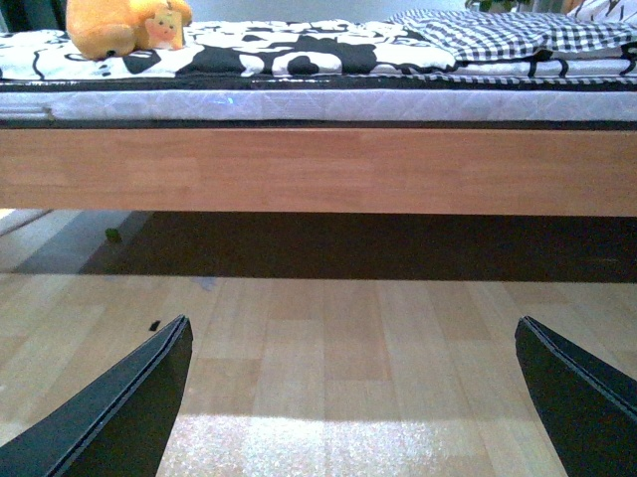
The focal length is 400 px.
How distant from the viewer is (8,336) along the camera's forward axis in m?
0.889

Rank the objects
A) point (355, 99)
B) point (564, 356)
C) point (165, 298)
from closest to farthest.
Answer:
point (564, 356)
point (355, 99)
point (165, 298)

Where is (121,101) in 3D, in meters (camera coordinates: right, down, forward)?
(-0.365, -0.263, 0.730)

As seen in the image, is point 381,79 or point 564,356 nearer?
point 564,356

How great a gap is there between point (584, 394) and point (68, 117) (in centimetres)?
89.8

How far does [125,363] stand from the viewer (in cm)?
8.1

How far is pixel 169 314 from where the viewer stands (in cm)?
94.9

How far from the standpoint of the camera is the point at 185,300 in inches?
38.88

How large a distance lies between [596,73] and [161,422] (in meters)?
0.922

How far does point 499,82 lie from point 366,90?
0.808 feet

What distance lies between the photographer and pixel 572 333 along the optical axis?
2.902ft

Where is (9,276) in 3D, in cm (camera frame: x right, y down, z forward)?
(-85.0, 9.3, 107.9)

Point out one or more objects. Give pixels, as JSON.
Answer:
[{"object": "toy", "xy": [121, 27]}]

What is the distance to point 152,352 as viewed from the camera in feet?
0.279

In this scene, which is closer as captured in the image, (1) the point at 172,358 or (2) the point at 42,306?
(1) the point at 172,358

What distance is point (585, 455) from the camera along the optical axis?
0.079 meters

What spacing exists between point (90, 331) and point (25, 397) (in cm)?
18.6

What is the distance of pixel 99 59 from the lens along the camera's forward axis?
794 millimetres
